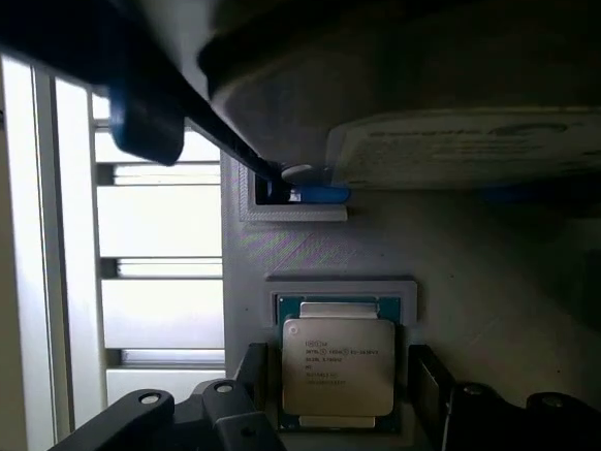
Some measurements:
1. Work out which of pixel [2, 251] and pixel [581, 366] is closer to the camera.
Pixel [581, 366]
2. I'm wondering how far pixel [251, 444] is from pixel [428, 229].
4.3 inches
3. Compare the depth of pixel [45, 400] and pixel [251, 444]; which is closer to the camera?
Pixel [251, 444]
